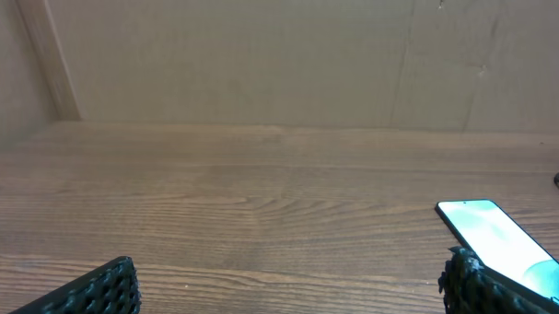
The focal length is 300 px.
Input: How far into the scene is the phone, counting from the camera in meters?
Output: 0.330 m
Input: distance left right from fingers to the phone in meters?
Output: 0.230 m to the right
